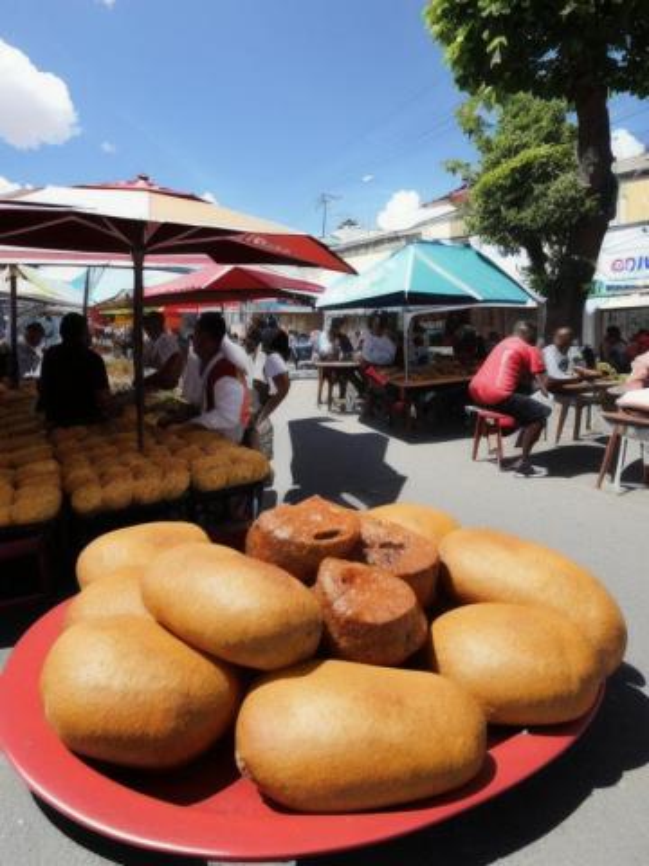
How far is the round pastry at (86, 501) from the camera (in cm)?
358.0
